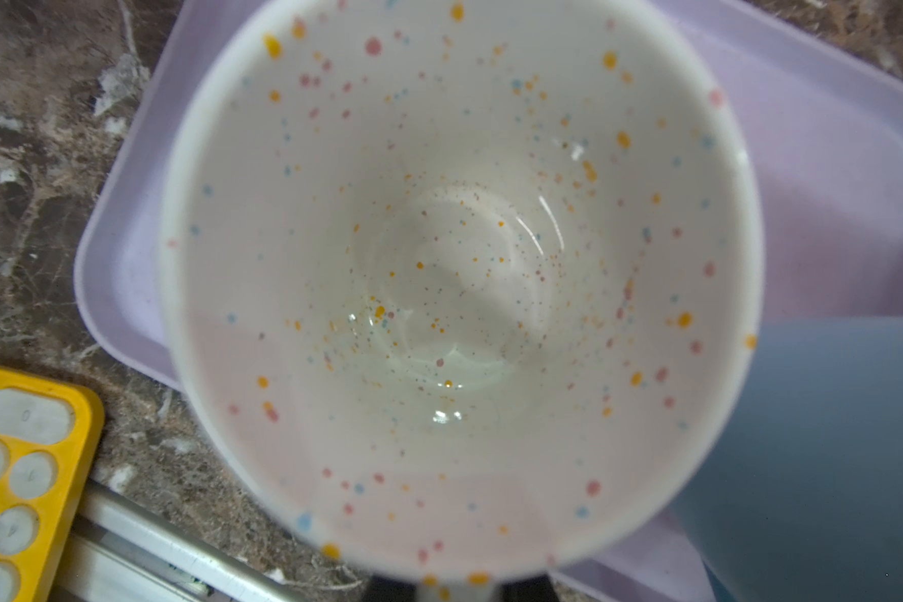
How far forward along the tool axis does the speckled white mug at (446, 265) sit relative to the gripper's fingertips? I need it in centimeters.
6.1
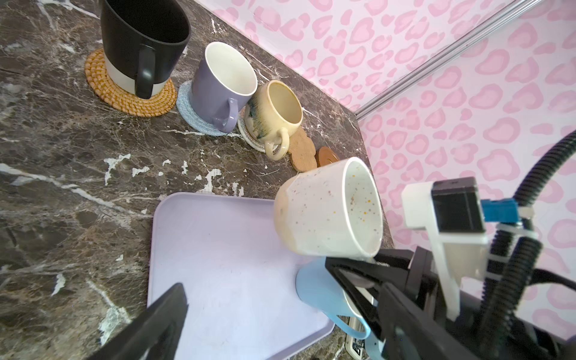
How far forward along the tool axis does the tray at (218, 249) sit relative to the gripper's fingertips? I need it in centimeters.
15.5
